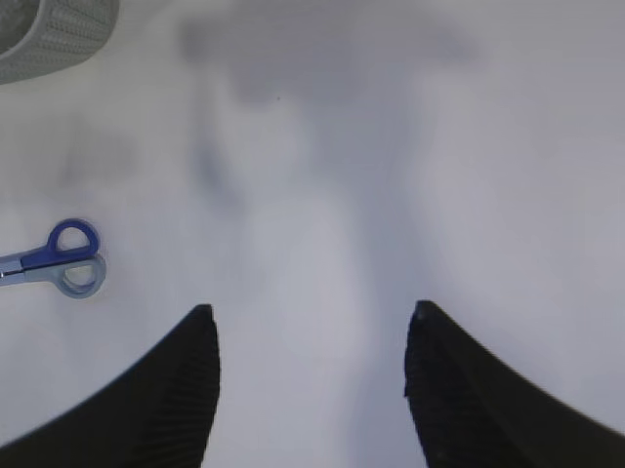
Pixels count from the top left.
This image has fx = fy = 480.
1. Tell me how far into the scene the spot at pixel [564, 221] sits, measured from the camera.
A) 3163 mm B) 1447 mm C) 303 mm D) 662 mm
C
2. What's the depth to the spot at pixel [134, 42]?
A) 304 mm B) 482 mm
A
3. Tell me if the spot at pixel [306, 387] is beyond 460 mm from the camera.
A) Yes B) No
B
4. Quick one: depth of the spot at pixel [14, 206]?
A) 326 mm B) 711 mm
A
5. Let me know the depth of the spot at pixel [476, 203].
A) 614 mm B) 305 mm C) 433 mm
B
